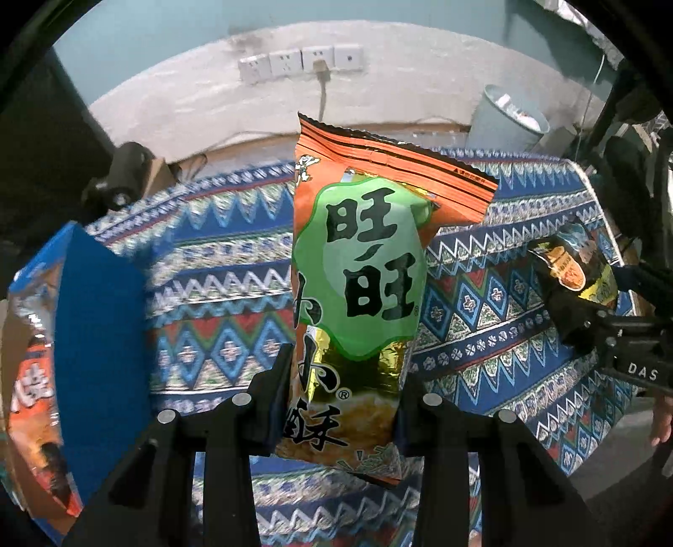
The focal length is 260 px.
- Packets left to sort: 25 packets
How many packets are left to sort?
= There are 25 packets left to sort.
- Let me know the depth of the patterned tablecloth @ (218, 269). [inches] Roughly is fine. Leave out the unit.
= 8
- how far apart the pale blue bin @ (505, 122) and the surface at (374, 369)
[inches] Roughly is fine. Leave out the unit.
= 31
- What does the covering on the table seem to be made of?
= Woven or printed fabric
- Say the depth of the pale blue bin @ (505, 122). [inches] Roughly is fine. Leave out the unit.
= 19
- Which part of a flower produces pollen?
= The anther
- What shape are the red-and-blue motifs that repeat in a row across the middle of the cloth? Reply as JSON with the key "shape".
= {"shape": "diamond"}
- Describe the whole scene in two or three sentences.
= Black gripper jaws hold up an orange, green and gold snack packet with Chinese writing above a table covered by a patterned cloth. An open box with more packaging inside is at the left, and another gripper holds a dark packet at the right. Behind the table are a wall with power sockets and a bin.
